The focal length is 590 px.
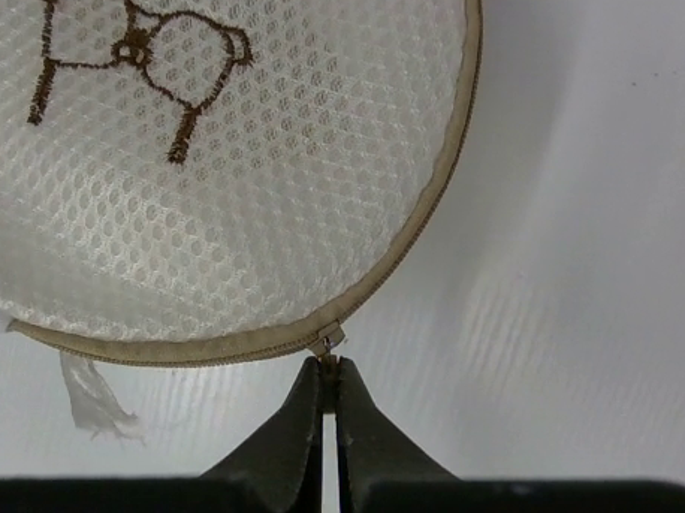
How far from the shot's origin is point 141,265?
139 mm

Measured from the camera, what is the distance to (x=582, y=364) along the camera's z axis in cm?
21.9

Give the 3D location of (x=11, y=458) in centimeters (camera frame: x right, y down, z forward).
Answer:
(-15.1, 9.2, 25.9)

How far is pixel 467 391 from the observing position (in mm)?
226

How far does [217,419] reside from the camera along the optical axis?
0.242 metres

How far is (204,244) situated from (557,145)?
14.1 centimetres

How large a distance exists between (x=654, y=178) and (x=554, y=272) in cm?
4.8

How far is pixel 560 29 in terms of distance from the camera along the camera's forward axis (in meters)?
0.214

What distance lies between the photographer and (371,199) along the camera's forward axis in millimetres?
138

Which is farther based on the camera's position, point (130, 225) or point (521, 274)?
point (521, 274)

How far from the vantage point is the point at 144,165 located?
14.0 cm

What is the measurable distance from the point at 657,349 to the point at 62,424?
24.8 cm

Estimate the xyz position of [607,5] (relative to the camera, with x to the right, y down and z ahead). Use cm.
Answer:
(9.4, -8.9, 21.1)

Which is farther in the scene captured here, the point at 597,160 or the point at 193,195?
the point at 597,160

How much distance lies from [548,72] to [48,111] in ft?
0.544

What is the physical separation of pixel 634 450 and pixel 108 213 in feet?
0.666

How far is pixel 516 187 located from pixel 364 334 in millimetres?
80

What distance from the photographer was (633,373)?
0.711 feet

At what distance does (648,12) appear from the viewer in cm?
20.9

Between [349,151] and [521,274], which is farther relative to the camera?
[521,274]

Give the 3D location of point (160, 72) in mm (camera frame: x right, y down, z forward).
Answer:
(-43, -44, 141)
